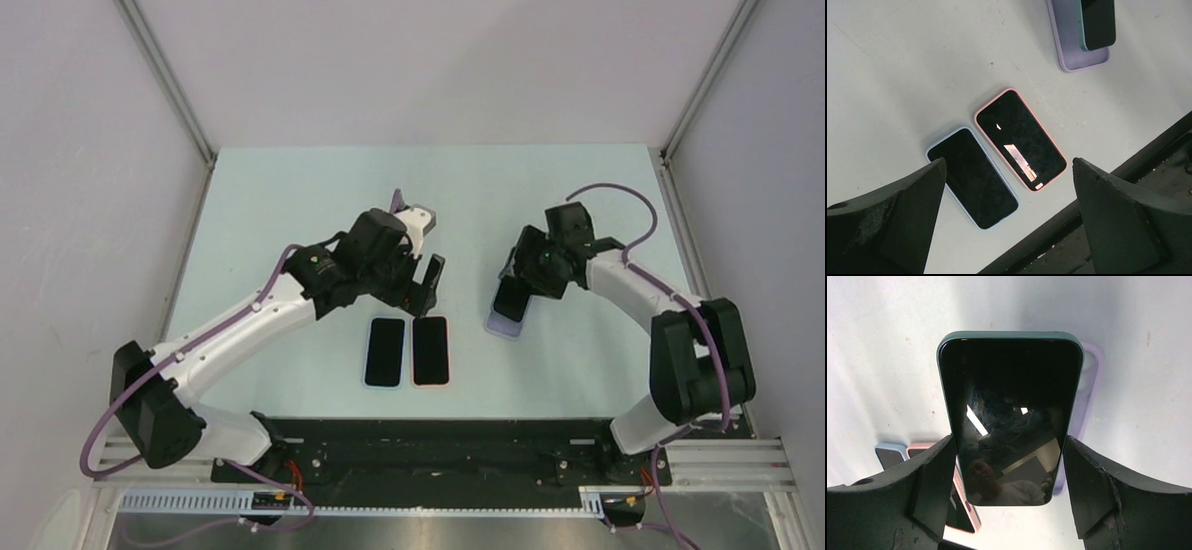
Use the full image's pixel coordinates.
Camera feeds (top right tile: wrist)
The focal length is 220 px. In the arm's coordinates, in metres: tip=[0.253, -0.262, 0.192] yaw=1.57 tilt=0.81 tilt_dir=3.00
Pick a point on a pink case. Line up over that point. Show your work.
Pink case: pixel (1019, 140)
Spot straight below the gripper: (994, 142)
Offset right in the picture ≈ 0.038 m
Offset up in the picture ≈ 0.002 m
Picture right, in the arm's axes = (cos(yaw), sin(yaw)) = (cos(1.57), sin(1.57)) = (0.001, 1.000)
Picture up, in the arm's axes = (-sin(yaw), cos(yaw)) = (-1.000, 0.001)
Move = offset right · picture right + offset up · picture up = 0.038 · (0.001, 1.000) + 0.002 · (-1.000, 0.001) = (-0.002, 0.038) m
New position = tip + move = (0.253, -0.262) + (-0.002, 0.038) = (0.251, -0.224) m
Distance to move = √((-0.002)² + 0.038²) = 0.038 m
Lined up to begin with (within 0.02 m)? 0.038 ≥ 0.02, so no
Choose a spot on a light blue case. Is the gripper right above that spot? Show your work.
Light blue case: pixel (973, 177)
Spot straight below the gripper: (994, 142)
Offset right in the picture ≈ -0.030 m
Offset up in the picture ≈ -0.050 m
Picture right, in the arm's axes = (cos(yaw), sin(yaw)) = (cos(1.57), sin(1.57)) = (0.001, 1.000)
Picture up, in the arm's axes = (-sin(yaw), cos(yaw)) = (-1.000, 0.001)
Move = offset right · picture right + offset up · picture up = -0.030 · (0.001, 1.000) + (-0.050) · (-1.000, 0.001) = (0.050, -0.030) m
New position = tip + move = (0.253, -0.262) + (0.050, -0.030) = (0.303, -0.292) m
Distance to move = √(0.050² + (-0.030)²) = 0.058 m
Lined up (within 0.02 m)? 0.058 ≥ 0.02, so no
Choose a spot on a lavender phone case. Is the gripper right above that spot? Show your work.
Lavender phone case: pixel (1078, 59)
Spot straight below the gripper: (994, 142)
Offset right in the picture ≈ 0.128 m
Offset up in the picture ≈ 0.120 m
Picture right, in the arm's axes = (cos(yaw), sin(yaw)) = (cos(1.57), sin(1.57)) = (0.001, 1.000)
Picture up, in the arm's axes = (-sin(yaw), cos(yaw)) = (-1.000, 0.001)
Move = offset right · picture right + offset up · picture up = 0.128 · (0.001, 1.000) + 0.120 · (-1.000, 0.001) = (-0.120, 0.128) m
New position = tip + move = (0.253, -0.262) + (-0.120, 0.128) = (0.133, -0.134) m
Distance to move = √((-0.120)² + 0.128²) = 0.175 m
Lined up (within 0.02 m)? 0.175 ≥ 0.02, so no
